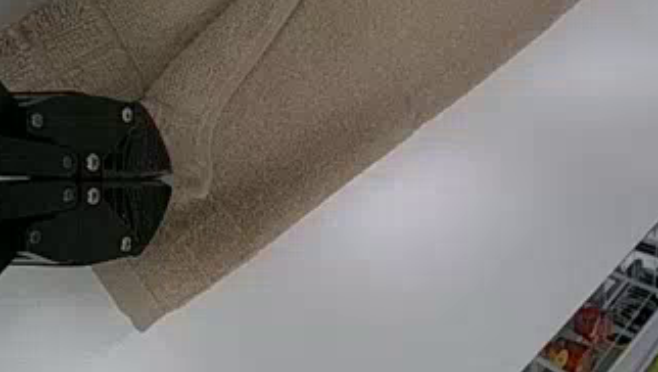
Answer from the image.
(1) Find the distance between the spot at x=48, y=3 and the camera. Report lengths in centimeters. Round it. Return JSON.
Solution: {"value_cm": 20}
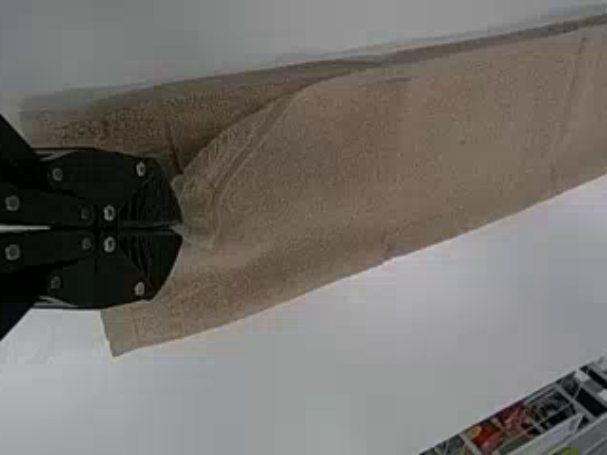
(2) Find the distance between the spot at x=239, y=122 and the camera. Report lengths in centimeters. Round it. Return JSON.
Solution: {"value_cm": 26}
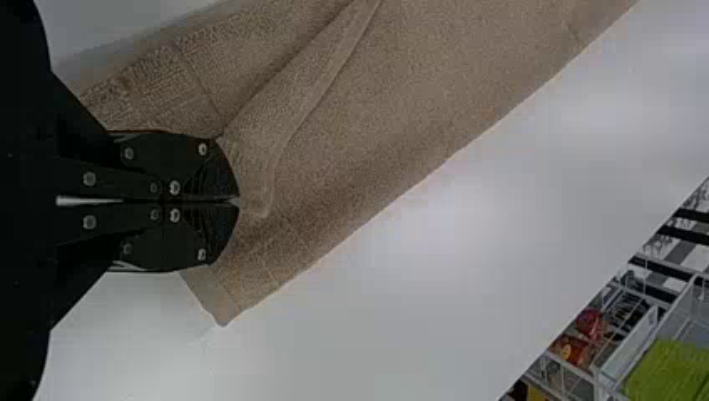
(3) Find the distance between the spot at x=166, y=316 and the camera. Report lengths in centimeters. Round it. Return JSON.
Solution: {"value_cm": 23}
